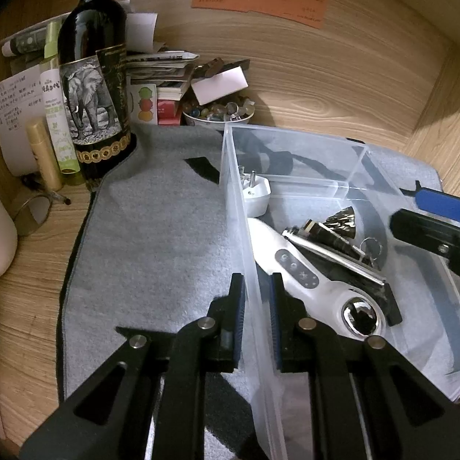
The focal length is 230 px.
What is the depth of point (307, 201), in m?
0.253
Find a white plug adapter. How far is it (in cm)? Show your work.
Pixel: (257, 194)
Opposite edges: (252, 170), (261, 215)
Size in the image = √((261 - 252)² + (215 - 170)²) = 46 px
Real size ≈ 4.3 cm
Depth = focal length × real size / size in the image = 230 × 4.3 / 46 = 21.5 cm
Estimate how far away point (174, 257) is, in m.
0.177
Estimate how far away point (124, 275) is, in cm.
15.6
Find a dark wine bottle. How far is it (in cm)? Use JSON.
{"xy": [92, 94], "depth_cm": 12.9}
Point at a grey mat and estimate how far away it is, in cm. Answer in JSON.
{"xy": [155, 243], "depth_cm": 18.1}
